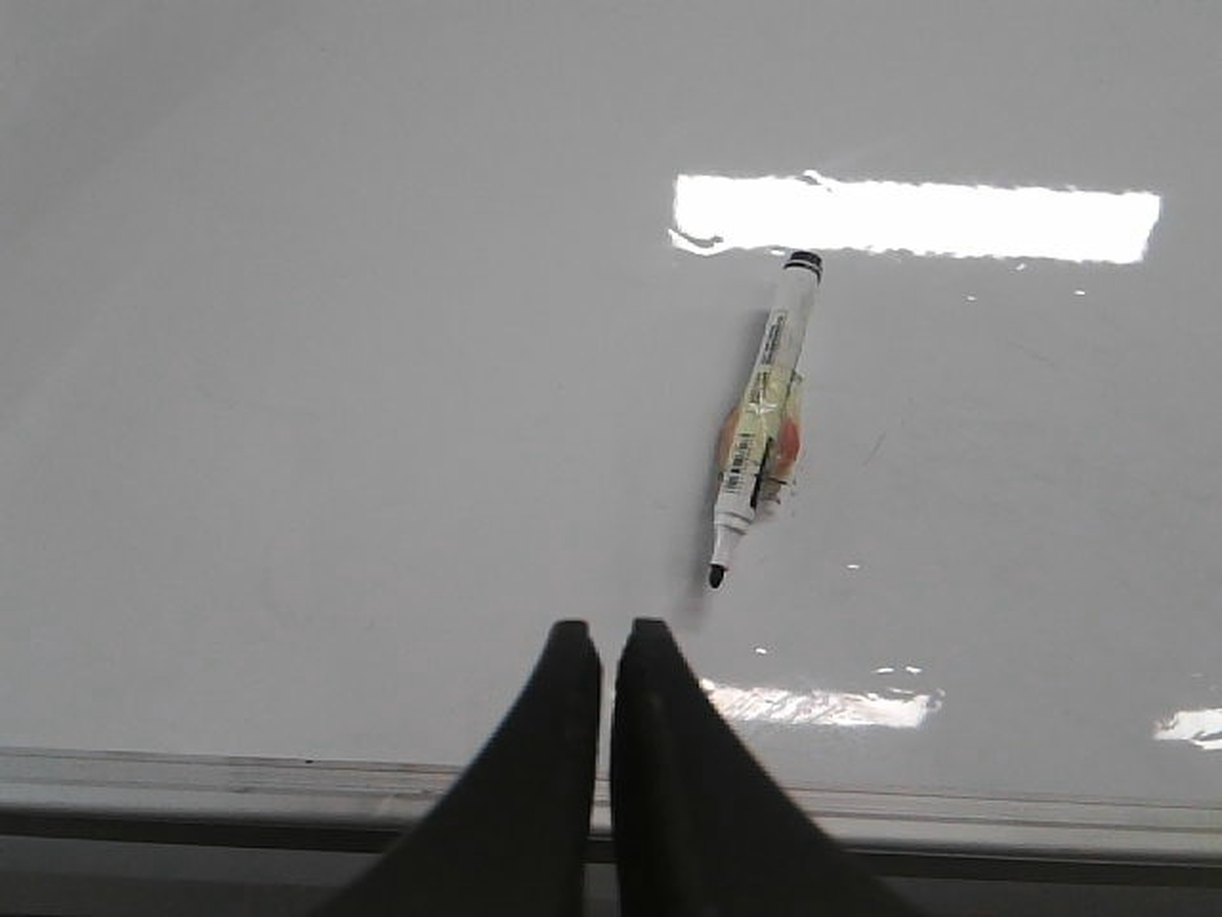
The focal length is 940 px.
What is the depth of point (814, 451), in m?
0.370
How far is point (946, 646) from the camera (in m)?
0.347
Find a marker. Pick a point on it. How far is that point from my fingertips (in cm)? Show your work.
Where the fingertips would meet: pixel (609, 688), depth ≈ 11.6 cm
Marker: pixel (762, 423), depth ≈ 34.8 cm
Ahead = object depth − fingertip depth = 34.8 − 11.6 = 23.2 cm
Right of the fingertips ≈ 5.6 cm
Down from the fingertips ≈ -3.2 cm
Total distance = √(ahead² + right² + down²) = √(23.2² + 5.6² + (-3.2)²) = 24.1 cm
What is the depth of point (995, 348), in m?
0.391
